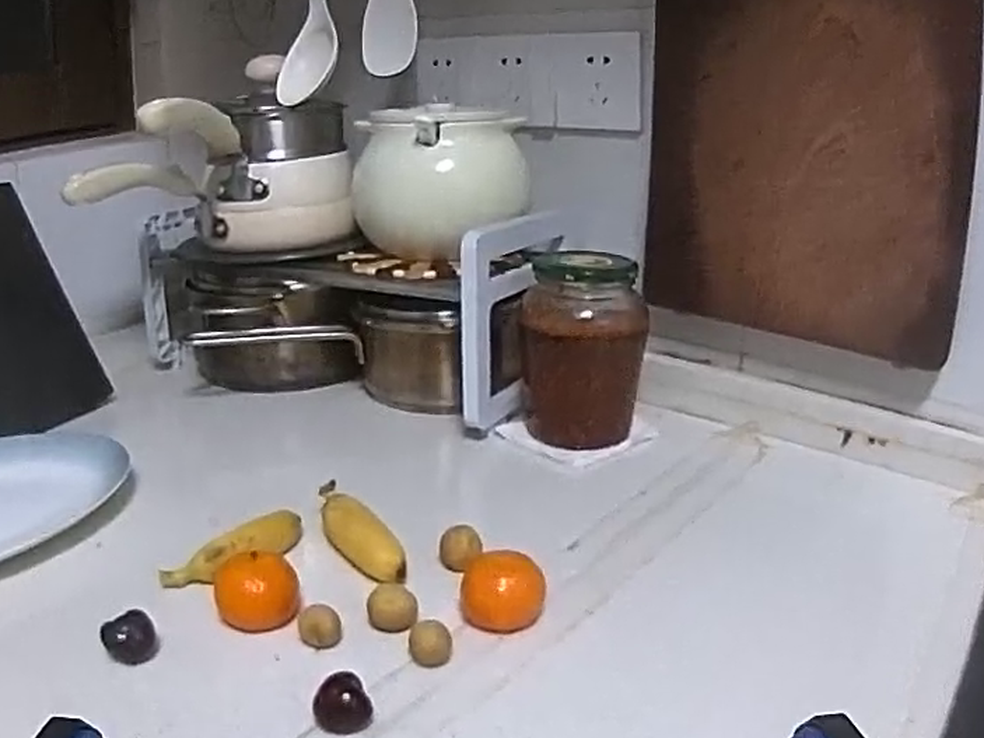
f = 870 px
Q: A person facing toward the camera: which side of the jar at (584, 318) is the banana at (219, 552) on for them, left or right?
A: right
Q: Which way, right or left in the camera's view, would the banana move if kicked on the side turned toward the jar?
A: left
